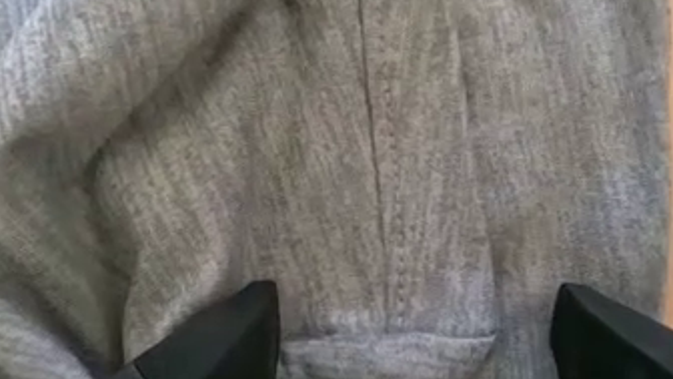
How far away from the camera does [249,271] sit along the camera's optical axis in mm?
104

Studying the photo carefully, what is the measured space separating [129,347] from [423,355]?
4.6cm

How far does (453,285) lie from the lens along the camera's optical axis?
0.10 m

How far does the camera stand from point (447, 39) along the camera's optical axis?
110 mm

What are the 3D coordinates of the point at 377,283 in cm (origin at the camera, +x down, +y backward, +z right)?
(1.5, -10.4, 0.7)

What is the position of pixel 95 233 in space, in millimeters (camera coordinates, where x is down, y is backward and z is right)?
(7, -103, -39)

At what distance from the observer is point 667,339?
81 mm

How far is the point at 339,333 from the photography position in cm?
10.3

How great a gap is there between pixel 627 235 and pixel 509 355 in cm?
2.6

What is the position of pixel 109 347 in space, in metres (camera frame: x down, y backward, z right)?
(0.025, -0.101, -0.036)

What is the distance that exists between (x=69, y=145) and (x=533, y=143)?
0.07 metres

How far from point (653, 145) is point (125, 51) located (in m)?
0.08

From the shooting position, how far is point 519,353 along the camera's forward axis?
0.334 feet

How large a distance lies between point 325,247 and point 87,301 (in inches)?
1.50

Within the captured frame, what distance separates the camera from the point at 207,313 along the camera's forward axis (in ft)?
0.30

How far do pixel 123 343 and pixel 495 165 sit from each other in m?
0.07

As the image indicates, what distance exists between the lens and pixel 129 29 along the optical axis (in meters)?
0.10

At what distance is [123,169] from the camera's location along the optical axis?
0.10 meters
